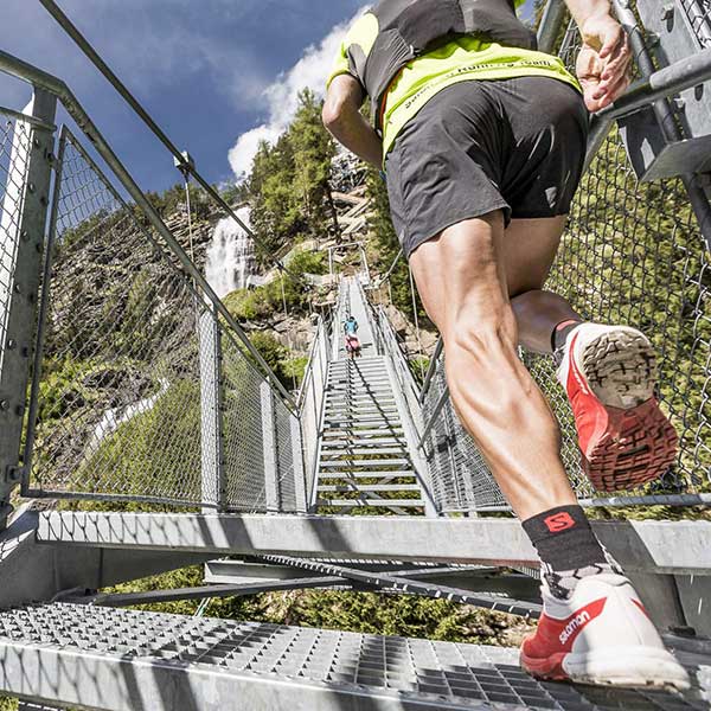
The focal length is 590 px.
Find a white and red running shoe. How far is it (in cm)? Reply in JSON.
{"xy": [616, 405], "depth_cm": 92.1}
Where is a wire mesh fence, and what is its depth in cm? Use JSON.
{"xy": [135, 365], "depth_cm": 154.0}
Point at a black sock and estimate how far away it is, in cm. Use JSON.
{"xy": [567, 548], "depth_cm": 74.2}
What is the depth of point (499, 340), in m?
0.849
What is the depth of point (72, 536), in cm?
120.9
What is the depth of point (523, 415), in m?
0.798
